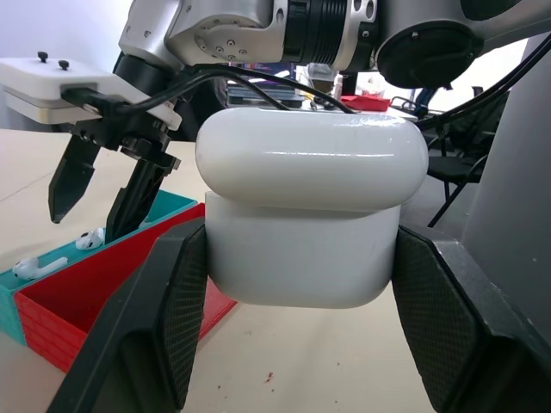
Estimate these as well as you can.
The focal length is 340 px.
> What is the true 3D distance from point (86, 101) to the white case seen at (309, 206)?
16.5 centimetres
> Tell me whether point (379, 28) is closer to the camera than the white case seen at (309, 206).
no
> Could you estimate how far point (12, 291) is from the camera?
18.1 centimetres
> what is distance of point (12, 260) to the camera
25.8 centimetres
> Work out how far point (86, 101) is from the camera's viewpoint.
18.5 centimetres
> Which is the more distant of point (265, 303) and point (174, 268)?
point (265, 303)
